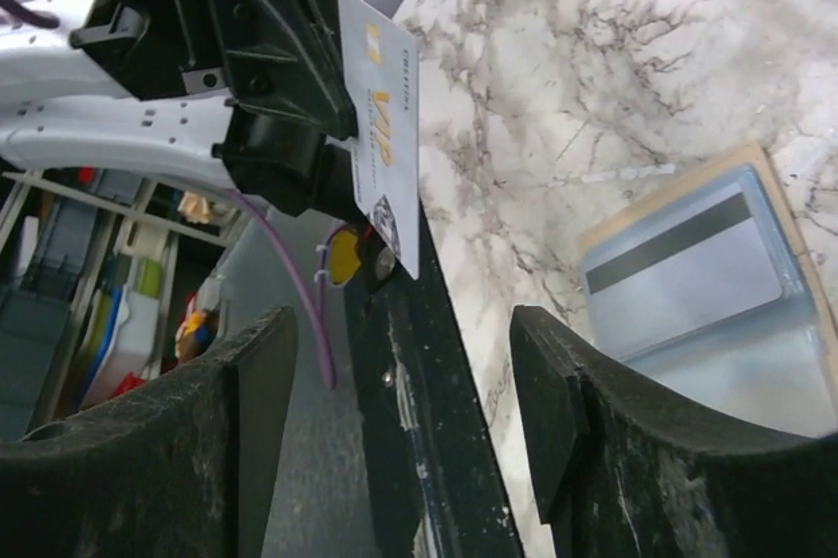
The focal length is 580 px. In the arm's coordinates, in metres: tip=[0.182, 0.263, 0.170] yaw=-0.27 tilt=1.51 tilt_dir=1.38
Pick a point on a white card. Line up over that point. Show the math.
White card: pixel (378, 44)
Going straight down, the gripper lands at: (729, 421)
Offset right in the picture ≈ 0.015 m, ignoring height (the point only appears left of the landing spot because of the viewpoint)
Offset up in the picture ≈ 0.075 m
Picture right, in the arm's axes = (cos(yaw), sin(yaw)) = (cos(-0.27), sin(-0.27)) = (0.964, -0.267)
Picture up, in the arm's axes = (-sin(yaw), cos(yaw)) = (0.267, 0.964)
Move = offset right · picture right + offset up · picture up = 0.015 · (0.964, -0.267) + 0.075 · (0.267, 0.964) = (0.034, 0.068) m
Target = tip + move = (0.182, 0.263) + (0.034, 0.068) = (0.216, 0.331) m
Distance to move = √(0.034² + 0.068²) = 0.076 m
Lined up before moving (within 0.02 m)? 0.076 ≥ 0.02, so no
